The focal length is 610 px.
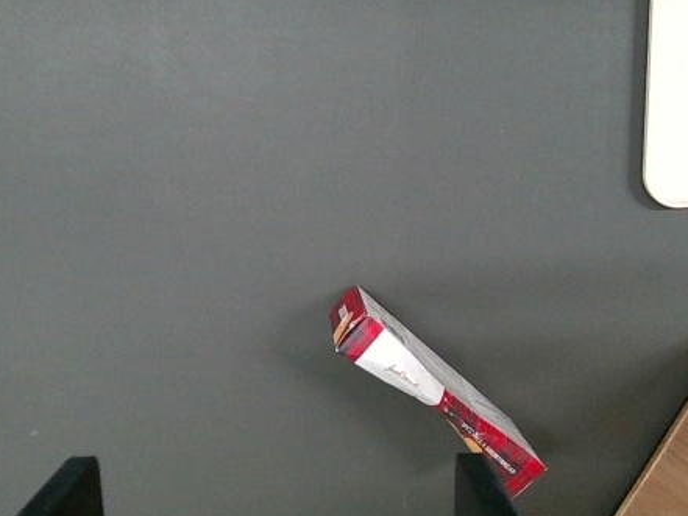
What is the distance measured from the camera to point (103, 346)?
23.05 inches

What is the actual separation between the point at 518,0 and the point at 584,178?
0.169m

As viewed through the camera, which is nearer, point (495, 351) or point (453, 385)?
point (453, 385)

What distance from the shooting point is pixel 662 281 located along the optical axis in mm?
592

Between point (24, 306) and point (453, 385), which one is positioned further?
point (24, 306)

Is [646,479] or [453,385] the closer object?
[453,385]

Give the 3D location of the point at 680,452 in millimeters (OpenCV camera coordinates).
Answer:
(325, 189, 593)

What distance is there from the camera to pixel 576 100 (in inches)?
21.77

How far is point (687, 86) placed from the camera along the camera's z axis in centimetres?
55.3

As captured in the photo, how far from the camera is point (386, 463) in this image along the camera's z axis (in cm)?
62.4

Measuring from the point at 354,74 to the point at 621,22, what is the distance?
0.237 meters

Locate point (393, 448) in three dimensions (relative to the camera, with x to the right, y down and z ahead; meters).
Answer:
(0.051, 0.196, 0.621)

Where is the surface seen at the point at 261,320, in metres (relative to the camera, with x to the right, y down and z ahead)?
(-0.081, 0.061, 0.586)

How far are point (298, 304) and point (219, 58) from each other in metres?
0.237

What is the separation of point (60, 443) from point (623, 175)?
0.613 m

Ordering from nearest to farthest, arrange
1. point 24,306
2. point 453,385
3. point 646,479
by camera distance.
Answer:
point 453,385 → point 24,306 → point 646,479

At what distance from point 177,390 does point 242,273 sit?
14.0cm

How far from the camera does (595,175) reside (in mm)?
568

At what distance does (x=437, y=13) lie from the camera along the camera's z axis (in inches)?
20.96

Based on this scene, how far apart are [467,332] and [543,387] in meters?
0.098

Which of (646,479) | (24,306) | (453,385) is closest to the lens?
(453,385)

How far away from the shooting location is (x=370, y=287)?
1.913ft

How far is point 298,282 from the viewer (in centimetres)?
57.9
